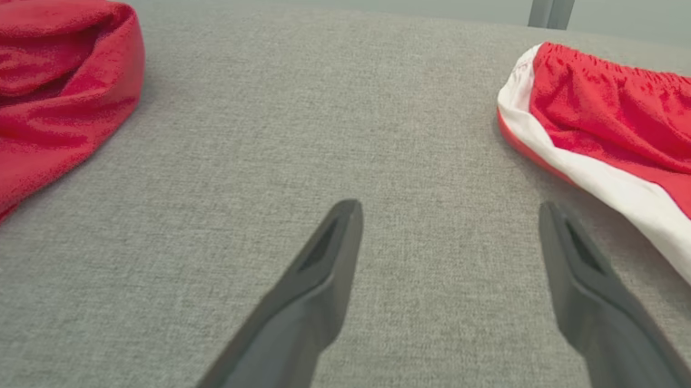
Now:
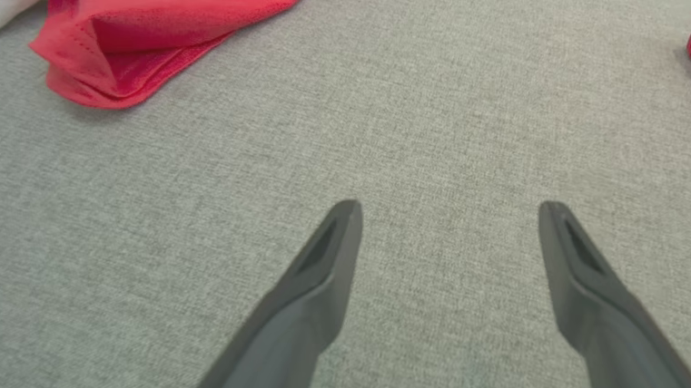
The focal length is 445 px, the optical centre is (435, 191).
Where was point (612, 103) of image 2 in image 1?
[467, 196]
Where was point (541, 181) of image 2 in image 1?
[389, 321]
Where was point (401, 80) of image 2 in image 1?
[222, 223]
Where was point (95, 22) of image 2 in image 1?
out of view
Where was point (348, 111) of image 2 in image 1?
[153, 283]
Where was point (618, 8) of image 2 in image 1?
[473, 75]
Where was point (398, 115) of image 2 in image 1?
[216, 273]
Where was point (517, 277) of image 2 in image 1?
out of view
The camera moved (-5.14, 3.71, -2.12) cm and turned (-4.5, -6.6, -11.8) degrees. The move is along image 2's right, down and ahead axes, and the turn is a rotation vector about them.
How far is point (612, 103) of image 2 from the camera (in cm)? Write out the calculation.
In image 1: (467, 196)
Lens distortion: small
Without the rotation = (467, 196) rotated by (4.5, 6.6, 11.8) degrees = (521, 173)
Disparity in x = 521 - 612 = -91 px
Pixels from centre = 521 - 435 = 86 px
Depth = (focal length × move right - pixels from centre × move ahead) / disparity = (445 × (-5.14) - 86 × (-2.12)) / (-91) = (-2287.3 - (-182.32)) / (-91) = -2104.98 / (-91) = 23.1 cm
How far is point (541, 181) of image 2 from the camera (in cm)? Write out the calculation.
In image 1: (389, 321)
Lens distortion: small
Without the rotation = (389, 321) rotated by (4.5, 6.6, 11.8) degrees = (419, 277)
Disparity in x = 419 - 541 = -122 px
Pixels from centre = 419 - 435 = -16 px
Depth = (focal length × move right - pixels from centre × move ahead) / disparity = (445 × (-5.14) - (-16) × (-2.12)) / (-122) = (-2287.3 - 33.92) / (-122) = -2321.22 / (-122) = 19.0 cm
